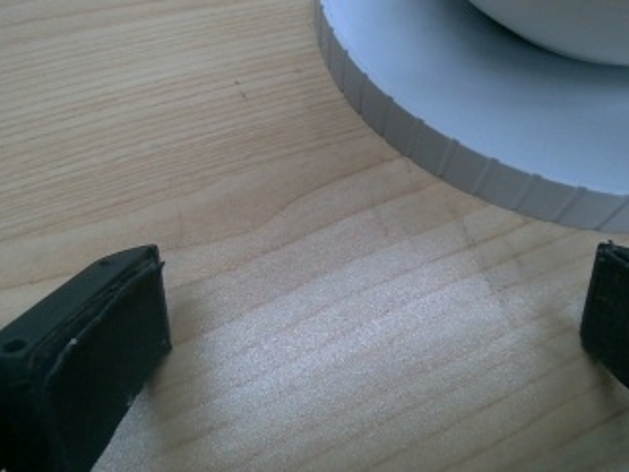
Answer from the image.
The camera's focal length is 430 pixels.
From where the camera is, is the stand @ <502, 126> the more distant one compared to the spot at <604, 453>?
(A) Yes
(B) No
A

Quick one: depth of the spot at <482, 343>?
(A) 12.4 centimetres
(B) 19.5 centimetres
A

Give the depth of the spot at <236, 36> relative to the camera.
(A) 8.4 centimetres
(B) 18.2 centimetres
B

Find the distance between the spot at <576, 349> and the camera.
(A) 12.3 centimetres
(B) 8.1 centimetres
(C) 5.3 centimetres
(D) 18.8 centimetres
A

So how much further back is the spot at <24, 20> than the spot at <183, 288>, then?
(A) 5.4 centimetres
(B) 11.0 centimetres
A

Does the spot at <266, 229> lie beyond 6 centimetres of the camera?
(A) No
(B) Yes
B

I need the actual distance from the stand @ <502, 126> to the spot at <482, 343>, not the on-screen one.
(A) 7.3 centimetres
(B) 4.8 centimetres
A

